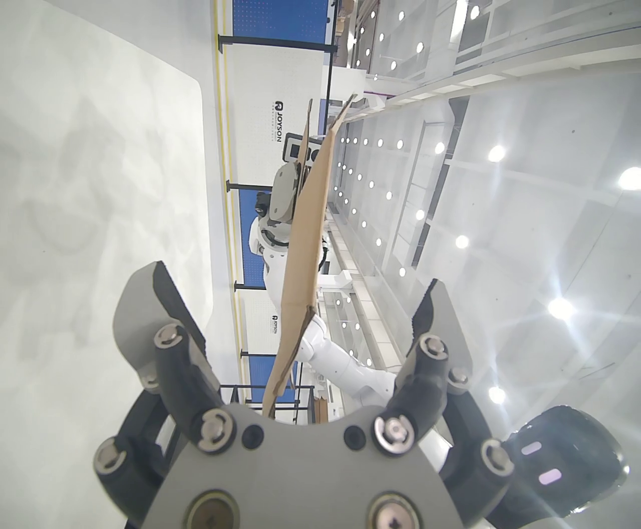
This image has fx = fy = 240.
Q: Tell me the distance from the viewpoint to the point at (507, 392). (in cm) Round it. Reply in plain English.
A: From where the picture was taken, the point at (507, 392) is about 344 cm away.
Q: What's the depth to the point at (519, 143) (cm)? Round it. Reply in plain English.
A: The point at (519, 143) appears at a camera distance of 322 cm.
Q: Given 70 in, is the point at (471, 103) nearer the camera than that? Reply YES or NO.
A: NO.
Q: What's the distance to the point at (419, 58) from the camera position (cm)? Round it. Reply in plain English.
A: The point at (419, 58) sits 464 cm from the camera.
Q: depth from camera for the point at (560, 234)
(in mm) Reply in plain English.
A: The estimated depth of the point at (560, 234) from the camera is 2801 mm.
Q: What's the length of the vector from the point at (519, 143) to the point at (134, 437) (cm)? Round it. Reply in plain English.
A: From the point at (519, 143) to the point at (134, 437) it is 479 cm.
